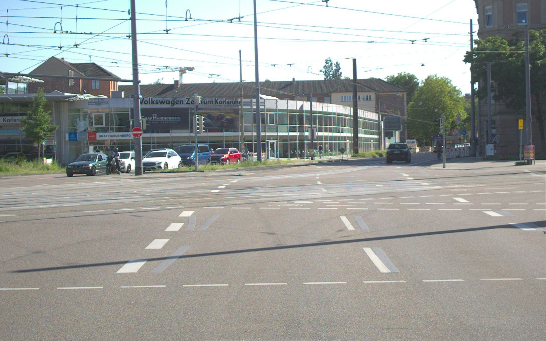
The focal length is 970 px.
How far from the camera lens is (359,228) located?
18607 mm

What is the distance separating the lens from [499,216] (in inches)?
842

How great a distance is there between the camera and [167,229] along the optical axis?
1833 cm

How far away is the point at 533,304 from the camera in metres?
9.88

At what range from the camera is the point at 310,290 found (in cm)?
1074

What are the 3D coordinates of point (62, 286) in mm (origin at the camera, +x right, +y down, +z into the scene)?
(-2424, 1376, 11308)

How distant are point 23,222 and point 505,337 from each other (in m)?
13.6

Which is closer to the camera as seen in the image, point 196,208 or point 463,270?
point 463,270

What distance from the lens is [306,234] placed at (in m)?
17.4

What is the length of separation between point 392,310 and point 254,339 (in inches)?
79.3

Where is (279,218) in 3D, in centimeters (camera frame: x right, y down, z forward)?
(17, 108, 2056)

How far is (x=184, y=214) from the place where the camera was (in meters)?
21.6

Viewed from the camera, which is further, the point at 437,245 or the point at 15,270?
the point at 437,245

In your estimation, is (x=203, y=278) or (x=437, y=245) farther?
(x=437, y=245)

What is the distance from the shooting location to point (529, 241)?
53.4 ft

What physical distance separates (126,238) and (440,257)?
5.66 meters

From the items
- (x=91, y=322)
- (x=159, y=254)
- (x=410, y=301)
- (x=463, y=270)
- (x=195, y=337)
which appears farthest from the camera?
(x=159, y=254)

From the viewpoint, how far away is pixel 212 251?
49.4ft

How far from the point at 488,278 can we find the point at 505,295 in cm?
140

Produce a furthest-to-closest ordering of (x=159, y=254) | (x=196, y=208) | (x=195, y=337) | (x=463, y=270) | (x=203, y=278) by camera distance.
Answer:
(x=196, y=208)
(x=159, y=254)
(x=463, y=270)
(x=203, y=278)
(x=195, y=337)

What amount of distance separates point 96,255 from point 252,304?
5.16 meters

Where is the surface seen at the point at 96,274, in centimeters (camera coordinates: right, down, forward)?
(-221, 135, 1232)

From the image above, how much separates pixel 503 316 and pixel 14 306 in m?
4.75
